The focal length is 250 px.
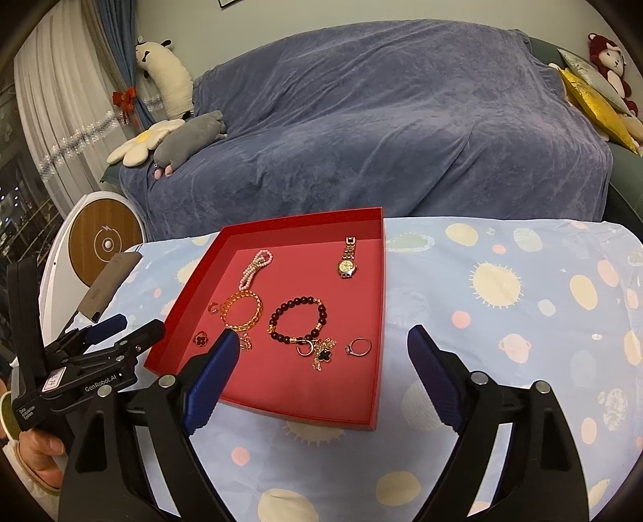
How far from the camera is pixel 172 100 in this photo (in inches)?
49.47

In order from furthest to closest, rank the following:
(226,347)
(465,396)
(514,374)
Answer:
(514,374) > (226,347) > (465,396)

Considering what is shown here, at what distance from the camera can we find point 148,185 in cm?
99.6

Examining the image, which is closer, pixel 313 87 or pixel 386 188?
pixel 386 188

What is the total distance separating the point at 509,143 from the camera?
529 mm

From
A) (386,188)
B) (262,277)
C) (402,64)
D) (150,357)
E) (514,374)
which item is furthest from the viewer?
(402,64)

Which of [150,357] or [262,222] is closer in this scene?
[150,357]

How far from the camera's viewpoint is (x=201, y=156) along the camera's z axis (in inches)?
38.05

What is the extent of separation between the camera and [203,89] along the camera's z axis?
1.177m

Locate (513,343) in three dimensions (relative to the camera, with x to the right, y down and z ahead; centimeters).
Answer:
(18.4, 7.9, 17.6)

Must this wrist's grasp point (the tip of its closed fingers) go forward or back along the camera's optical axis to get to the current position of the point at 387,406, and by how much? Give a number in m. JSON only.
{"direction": "forward", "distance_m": 0.049}

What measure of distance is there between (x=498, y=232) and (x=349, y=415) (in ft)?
0.980

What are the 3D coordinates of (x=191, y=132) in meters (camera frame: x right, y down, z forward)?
(-0.654, -0.642, 0.989)

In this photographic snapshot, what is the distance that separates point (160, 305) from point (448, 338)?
0.407 meters

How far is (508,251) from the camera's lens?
0.254 meters

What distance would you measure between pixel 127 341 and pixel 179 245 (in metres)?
0.364

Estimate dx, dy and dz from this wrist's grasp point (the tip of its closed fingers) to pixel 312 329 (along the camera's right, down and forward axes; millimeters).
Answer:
(-11, 34, 117)

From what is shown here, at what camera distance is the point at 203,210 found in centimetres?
93.9

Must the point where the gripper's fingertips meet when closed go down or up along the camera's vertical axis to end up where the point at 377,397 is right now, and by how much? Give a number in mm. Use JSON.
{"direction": "down", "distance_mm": 55}

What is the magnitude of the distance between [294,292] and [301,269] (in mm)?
38

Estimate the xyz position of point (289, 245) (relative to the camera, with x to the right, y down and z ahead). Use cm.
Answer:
(-4.8, -2.3, 36.1)

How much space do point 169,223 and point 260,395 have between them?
43.63 inches

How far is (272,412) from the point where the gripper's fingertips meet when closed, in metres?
0.088

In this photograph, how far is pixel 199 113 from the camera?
4.062ft

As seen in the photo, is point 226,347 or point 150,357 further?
point 150,357

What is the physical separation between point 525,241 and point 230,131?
1.395m

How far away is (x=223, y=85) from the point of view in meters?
1.141
